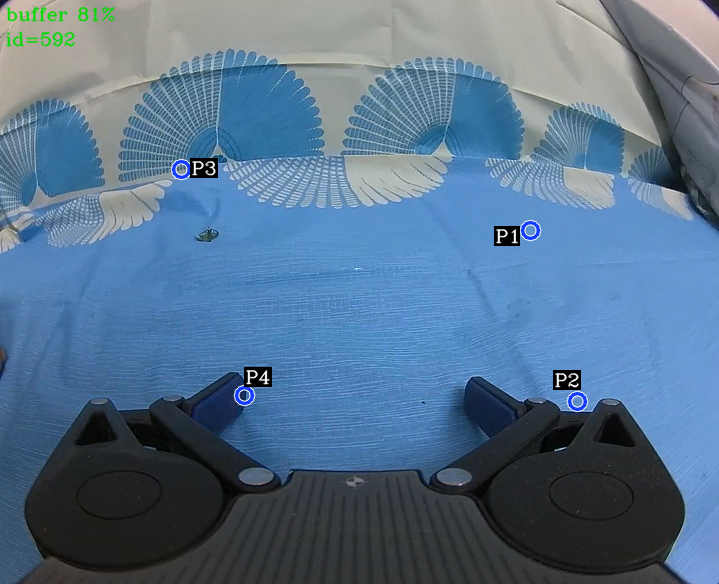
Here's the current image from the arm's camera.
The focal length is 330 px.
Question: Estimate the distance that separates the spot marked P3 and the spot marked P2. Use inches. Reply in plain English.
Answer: roughly 17.9 inches

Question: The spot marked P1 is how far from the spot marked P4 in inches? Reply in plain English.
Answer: 10.6 inches

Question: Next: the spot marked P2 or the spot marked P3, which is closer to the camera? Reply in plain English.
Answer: The nearer one is the spot marked P2.

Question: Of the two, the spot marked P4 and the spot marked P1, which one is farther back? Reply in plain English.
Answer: I think the spot marked P1.

